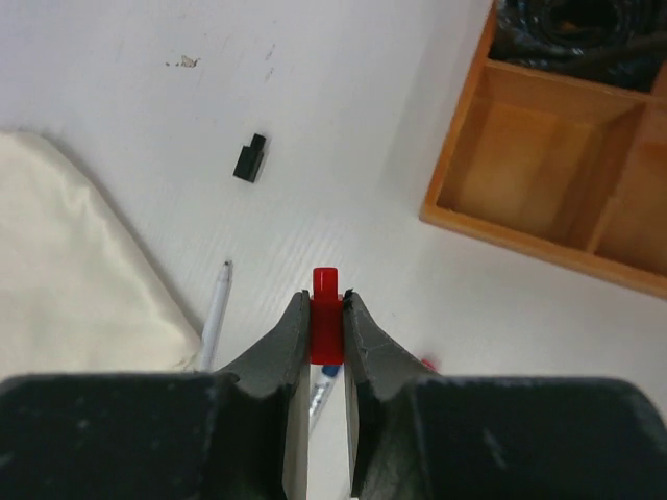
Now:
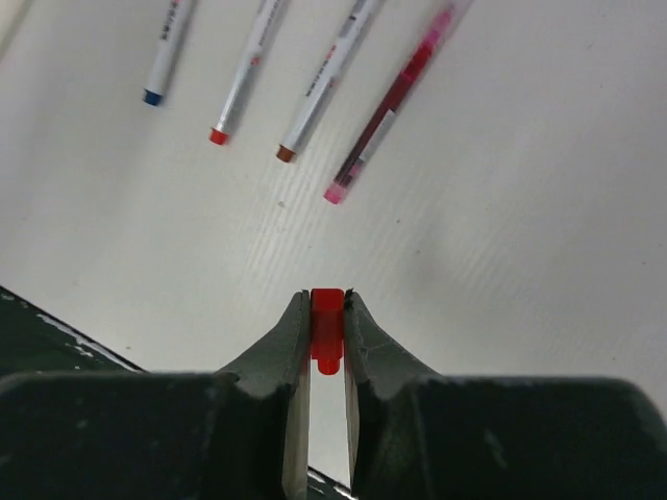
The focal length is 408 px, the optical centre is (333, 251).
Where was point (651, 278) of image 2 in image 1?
out of view
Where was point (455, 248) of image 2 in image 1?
out of view
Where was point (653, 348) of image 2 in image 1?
out of view
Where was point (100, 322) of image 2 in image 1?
out of view
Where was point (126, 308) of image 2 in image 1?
out of view
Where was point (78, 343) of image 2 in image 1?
out of view
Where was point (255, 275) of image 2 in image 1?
out of view
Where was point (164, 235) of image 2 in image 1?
out of view
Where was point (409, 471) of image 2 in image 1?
on the gripper
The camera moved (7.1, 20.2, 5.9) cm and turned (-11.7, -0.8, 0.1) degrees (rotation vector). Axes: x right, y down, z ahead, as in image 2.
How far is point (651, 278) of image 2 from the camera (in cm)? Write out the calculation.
Same point in image 1: out of view, so can't triangulate
Estimated depth: about 20.6 cm
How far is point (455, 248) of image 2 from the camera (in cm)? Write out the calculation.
Same point in image 1: out of view, so can't triangulate
Estimated depth: about 22.4 cm
